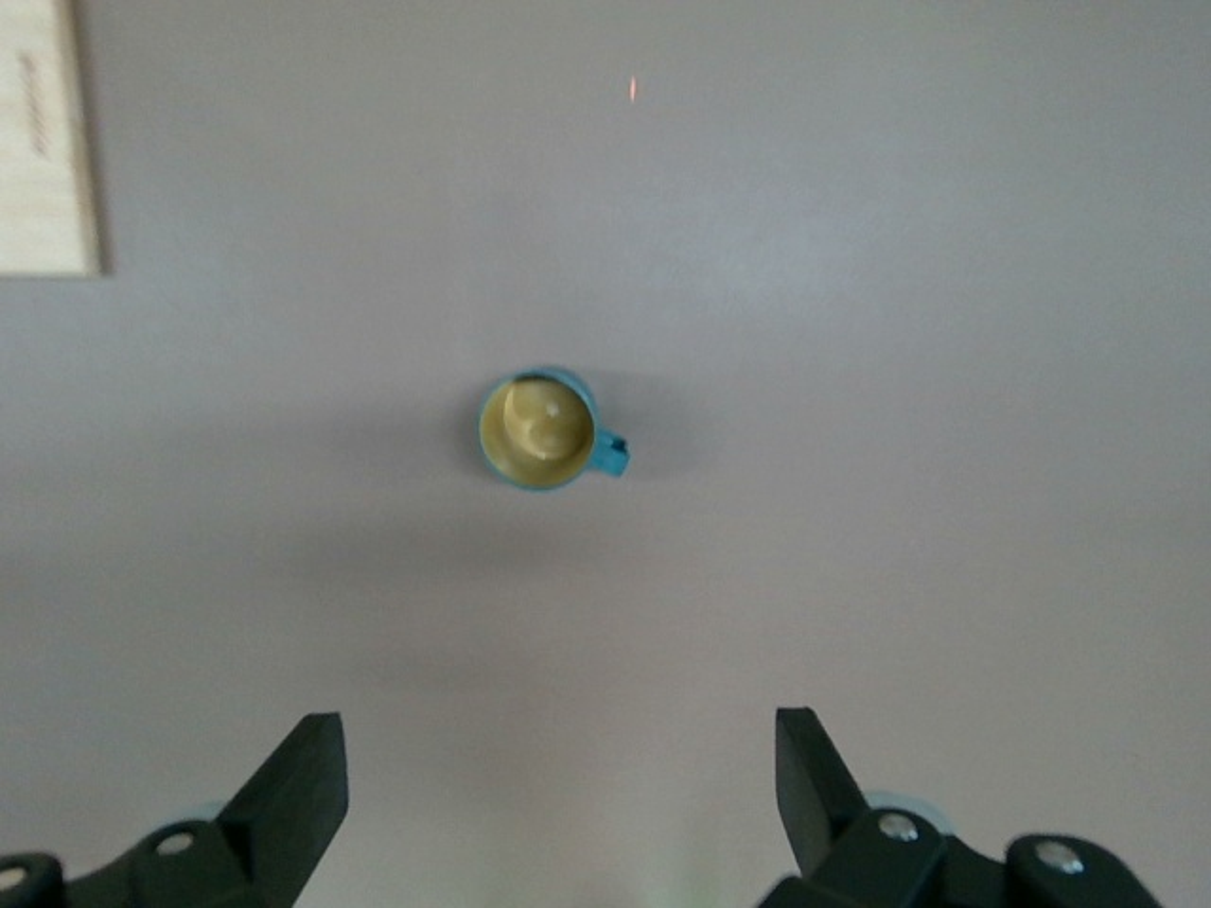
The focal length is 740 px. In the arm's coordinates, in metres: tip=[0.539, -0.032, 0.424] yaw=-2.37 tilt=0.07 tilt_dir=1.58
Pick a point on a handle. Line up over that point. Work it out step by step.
Handle: pixel (612, 454)
Going straight down, the gripper lands at: (614, 450)
Error right in the image: about -0.001 m
Error up in the image: about -0.003 m
Image right, in the arm's axes = (cos(yaw), sin(yaw)) = (cos(-2.37), sin(-2.37)) = (-0.717, -0.697)
Image up, in the arm's axes = (-sin(yaw), cos(yaw)) = (0.697, -0.717)
Move = error right * image right + error up * image up = -0.001 * (-0.717, -0.697) + (-0.003) * (0.697, -0.717) = (-0.001, 0.003) m
Goal = tip + move = (0.539, -0.032) + (-0.001, 0.003) = (0.538, -0.029) m
Length of the move = sqrt((-0.001)^2 + 0.003^2) = 0.003 m
Lined up already (within 0.02 m)? 0.003 < 0.02, so yes
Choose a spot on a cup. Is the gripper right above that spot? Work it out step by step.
Cup: pixel (544, 436)
Going straight down, the gripper lands at: (614, 450)
Error right in the image: about -0.055 m
Error up in the image: about 0.009 m
Image right, in the arm's axes = (cos(yaw), sin(yaw)) = (cos(-2.37), sin(-2.37)) = (-0.717, -0.697)
Image up, in the arm's axes = (-sin(yaw), cos(yaw)) = (0.697, -0.717)
Move = error right * image right + error up * image up = -0.055 * (-0.717, -0.697) + 0.009 * (0.697, -0.717) = (0.046, 0.032) m
Goal = tip + move = (0.539, -0.032) + (0.046, 0.032) = (0.585, 0.000) m
Length of the move = sqrt(0.046^2 + 0.032^2) = 0.056 m
Lined up (within 0.02 m)? 0.056 >= 0.02, so no
